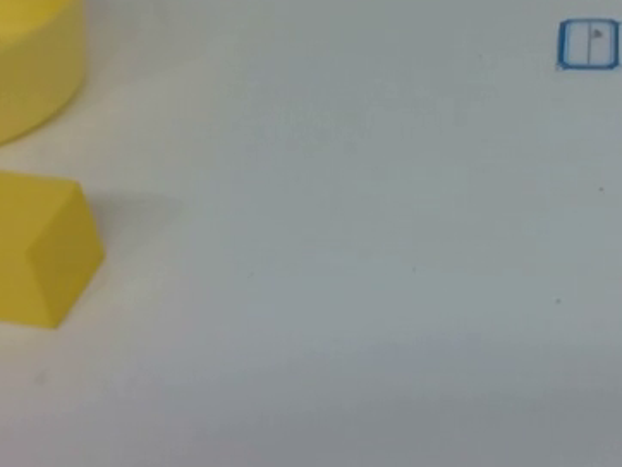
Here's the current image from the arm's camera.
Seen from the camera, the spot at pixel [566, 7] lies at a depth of 489 mm.
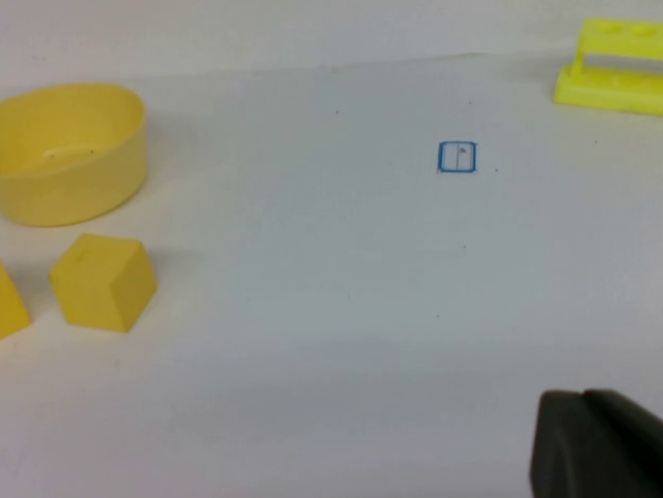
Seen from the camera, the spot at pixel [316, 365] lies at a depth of 334 mm.
